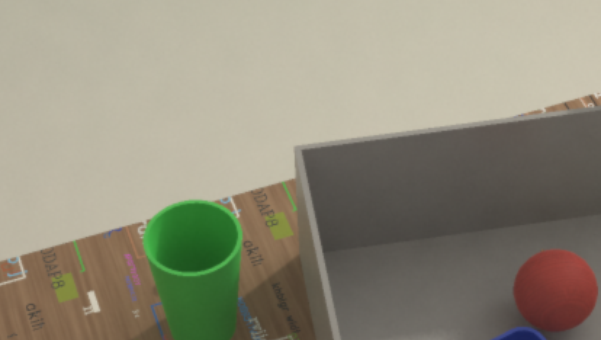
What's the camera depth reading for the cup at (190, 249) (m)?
1.19
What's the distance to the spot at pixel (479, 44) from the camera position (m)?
2.61
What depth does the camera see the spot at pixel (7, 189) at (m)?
2.44
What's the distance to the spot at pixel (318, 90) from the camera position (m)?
2.56
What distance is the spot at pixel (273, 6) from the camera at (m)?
2.69
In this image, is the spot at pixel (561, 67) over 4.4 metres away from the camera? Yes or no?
no
